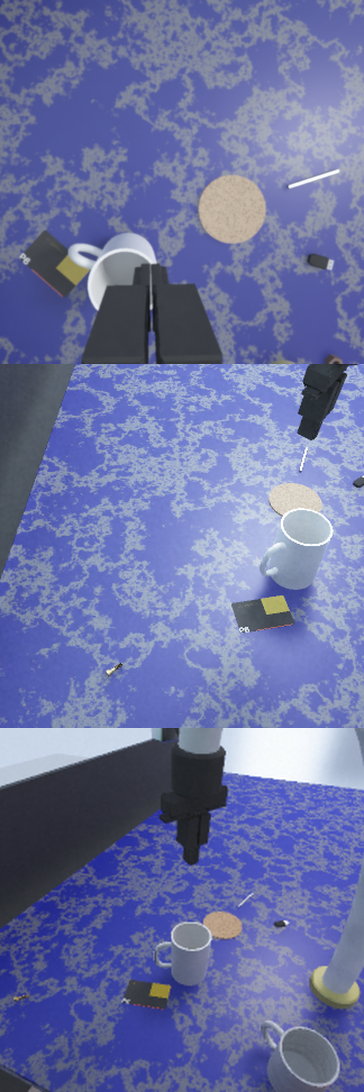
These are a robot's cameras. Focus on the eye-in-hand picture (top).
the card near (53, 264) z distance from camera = 38.2 centimeters
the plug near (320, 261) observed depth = 43.5 centimeters
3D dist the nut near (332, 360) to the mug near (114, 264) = 34.3 centimeters
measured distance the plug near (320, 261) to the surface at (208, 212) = 17.7 centimeters
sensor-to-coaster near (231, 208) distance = 42.2 centimeters
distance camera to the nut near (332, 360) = 43.3 centimeters
